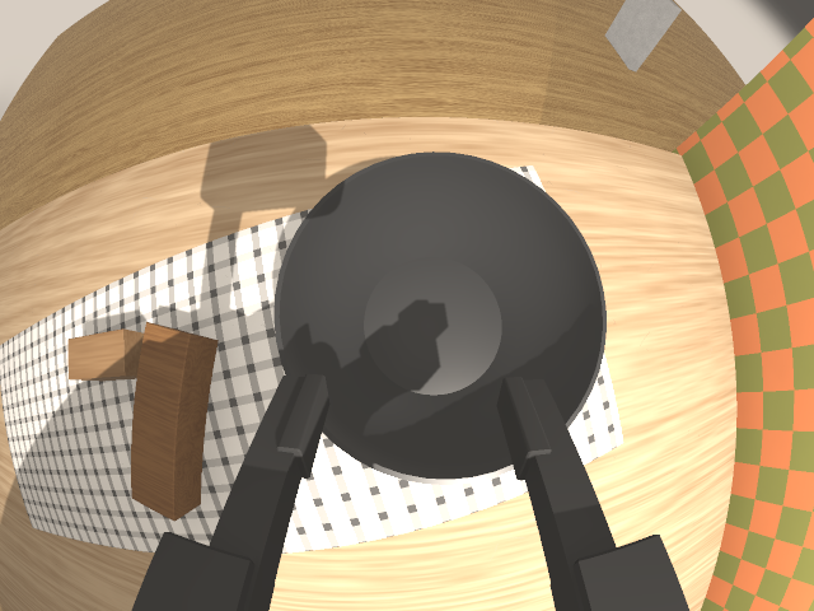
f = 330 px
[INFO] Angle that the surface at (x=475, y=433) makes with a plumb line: 28 deg
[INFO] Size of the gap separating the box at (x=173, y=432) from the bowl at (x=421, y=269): 73 mm
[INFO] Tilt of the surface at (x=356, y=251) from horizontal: 58 deg
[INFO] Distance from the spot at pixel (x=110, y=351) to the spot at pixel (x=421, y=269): 220 mm
